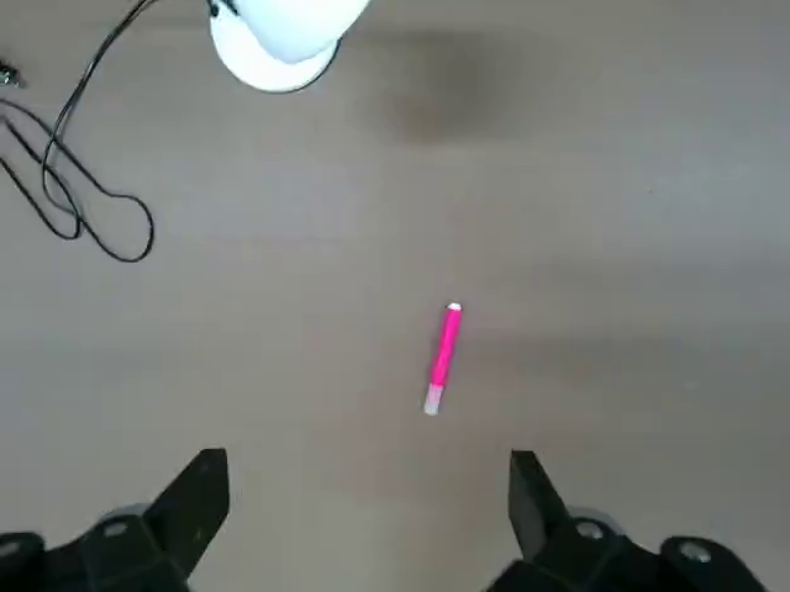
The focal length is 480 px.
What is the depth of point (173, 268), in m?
0.560
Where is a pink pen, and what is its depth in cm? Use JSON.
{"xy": [443, 358], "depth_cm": 54.5}
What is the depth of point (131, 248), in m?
0.560
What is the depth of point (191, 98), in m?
0.531
